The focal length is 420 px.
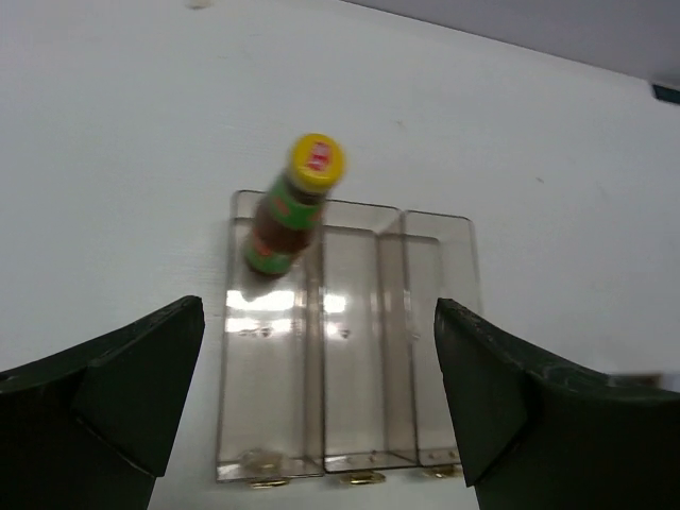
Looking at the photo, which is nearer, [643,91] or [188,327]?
[188,327]

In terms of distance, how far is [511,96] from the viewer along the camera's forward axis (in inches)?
22.59

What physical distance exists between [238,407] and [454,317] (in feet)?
0.950

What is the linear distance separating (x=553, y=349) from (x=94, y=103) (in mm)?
555

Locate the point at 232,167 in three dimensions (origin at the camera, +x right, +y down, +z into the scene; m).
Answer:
(-0.101, -0.093, 0.423)

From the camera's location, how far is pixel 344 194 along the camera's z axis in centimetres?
45.4

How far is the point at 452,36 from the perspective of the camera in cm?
56.9

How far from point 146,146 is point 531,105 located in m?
0.506

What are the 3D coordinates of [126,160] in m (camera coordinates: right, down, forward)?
(-0.194, -0.093, 0.393)

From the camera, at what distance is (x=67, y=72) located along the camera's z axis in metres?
0.398

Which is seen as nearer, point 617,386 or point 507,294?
point 617,386

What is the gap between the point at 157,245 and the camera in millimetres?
381

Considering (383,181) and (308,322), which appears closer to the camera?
(308,322)

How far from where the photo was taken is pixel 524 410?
7.8 cm

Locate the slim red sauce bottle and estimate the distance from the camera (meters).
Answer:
(285,213), 0.272 meters

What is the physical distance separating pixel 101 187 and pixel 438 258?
1.141ft

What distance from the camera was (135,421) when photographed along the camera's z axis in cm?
10.0

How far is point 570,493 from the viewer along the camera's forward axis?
68 mm
